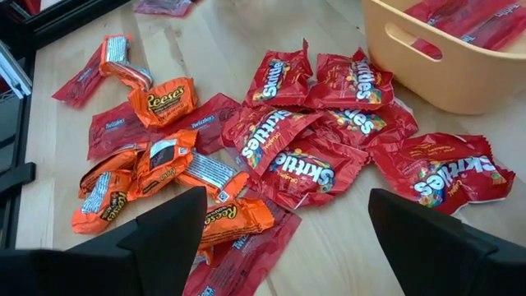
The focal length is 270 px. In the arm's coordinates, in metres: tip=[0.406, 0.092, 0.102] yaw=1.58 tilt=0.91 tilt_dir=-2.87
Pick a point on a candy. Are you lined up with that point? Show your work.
Candy: pixel (289, 168)
Spot straight below the gripper: (324, 241)
Gap right in the picture ~ -0.020 m
Gap up in the picture ~ 0.054 m
Picture right, in the arm's axes = (cos(yaw), sin(yaw)) = (cos(1.58), sin(1.58)) = (-0.009, 1.000)
Picture up, in the arm's axes = (-sin(yaw), cos(yaw)) = (-1.000, -0.009)
Move = gap right * picture right + gap up * picture up = -0.020 * (-0.009, 1.000) + 0.054 * (-1.000, -0.009) = (-0.054, -0.020) m
Target = tip + move = (0.406, 0.092) + (-0.054, -0.020) = (0.352, 0.072) m
Distance to move = sqrt((-0.054)**2 + (-0.020)**2) = 0.058 m
Lined up (within 0.02 m)? 0.058 >= 0.02, so no
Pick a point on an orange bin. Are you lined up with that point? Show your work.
Orange bin: pixel (460, 66)
Spot straight below the gripper: (324, 241)
Gap right in the picture ~ 0.101 m
Gap up in the picture ~ 0.091 m
Picture right, in the arm's axes = (cos(yaw), sin(yaw)) = (cos(1.58), sin(1.58)) = (-0.009, 1.000)
Picture up, in the arm's axes = (-sin(yaw), cos(yaw)) = (-1.000, -0.009)
Move = gap right * picture right + gap up * picture up = 0.101 * (-0.009, 1.000) + 0.091 * (-1.000, -0.009) = (-0.092, 0.100) m
Target = tip + move = (0.406, 0.092) + (-0.092, 0.100) = (0.314, 0.192) m
Distance to move = sqrt((-0.092)**2 + 0.100**2) = 0.136 m
Lined up (within 0.02 m)? 0.136 >= 0.02, so no
